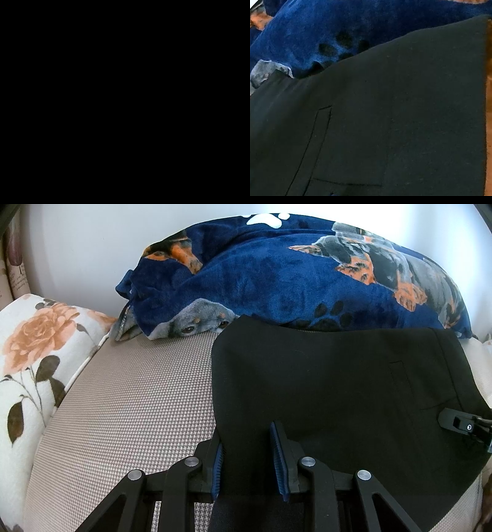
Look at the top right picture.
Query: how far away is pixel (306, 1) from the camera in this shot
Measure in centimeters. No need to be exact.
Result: 25
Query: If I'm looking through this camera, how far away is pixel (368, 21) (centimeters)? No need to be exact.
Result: 21
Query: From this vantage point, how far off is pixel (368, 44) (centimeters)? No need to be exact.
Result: 22
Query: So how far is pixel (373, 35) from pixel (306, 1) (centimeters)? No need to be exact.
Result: 10
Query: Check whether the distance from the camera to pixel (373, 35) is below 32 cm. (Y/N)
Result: Y
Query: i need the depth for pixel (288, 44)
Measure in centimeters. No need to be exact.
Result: 27
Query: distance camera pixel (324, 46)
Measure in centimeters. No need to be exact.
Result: 24
